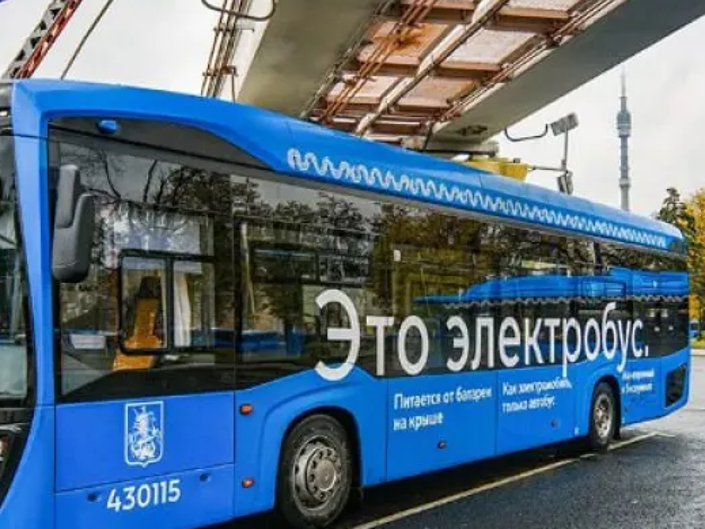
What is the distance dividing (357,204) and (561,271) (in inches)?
151

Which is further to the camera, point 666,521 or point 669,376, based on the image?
point 669,376

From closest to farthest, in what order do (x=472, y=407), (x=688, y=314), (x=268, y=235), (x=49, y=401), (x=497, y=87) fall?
(x=49, y=401), (x=268, y=235), (x=472, y=407), (x=497, y=87), (x=688, y=314)

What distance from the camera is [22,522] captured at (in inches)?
214

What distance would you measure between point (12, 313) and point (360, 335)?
314 centimetres

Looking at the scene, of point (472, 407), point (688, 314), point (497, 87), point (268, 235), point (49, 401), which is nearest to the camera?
point (49, 401)

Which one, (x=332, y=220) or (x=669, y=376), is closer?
(x=332, y=220)

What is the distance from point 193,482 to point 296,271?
1.81 metres

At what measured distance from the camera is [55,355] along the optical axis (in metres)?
5.56

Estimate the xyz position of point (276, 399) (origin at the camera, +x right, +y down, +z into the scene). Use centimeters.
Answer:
(-56, 101, 695)

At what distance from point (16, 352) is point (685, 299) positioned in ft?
37.5

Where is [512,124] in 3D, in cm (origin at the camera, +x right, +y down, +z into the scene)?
(254, -221, 1425)

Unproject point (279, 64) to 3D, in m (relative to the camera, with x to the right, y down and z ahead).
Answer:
(-0.84, -2.34, 10.81)

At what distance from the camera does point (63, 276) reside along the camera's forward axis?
5352 mm

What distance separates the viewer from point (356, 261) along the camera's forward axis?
7.90m

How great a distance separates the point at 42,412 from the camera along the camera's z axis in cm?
547

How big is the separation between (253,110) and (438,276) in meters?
2.69

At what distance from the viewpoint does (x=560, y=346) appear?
10.7 meters

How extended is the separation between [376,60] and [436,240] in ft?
10.2

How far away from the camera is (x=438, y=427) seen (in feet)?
28.7

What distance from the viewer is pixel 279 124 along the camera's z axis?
7.31 m

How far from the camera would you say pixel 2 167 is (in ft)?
18.4

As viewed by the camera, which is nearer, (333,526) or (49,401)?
(49,401)
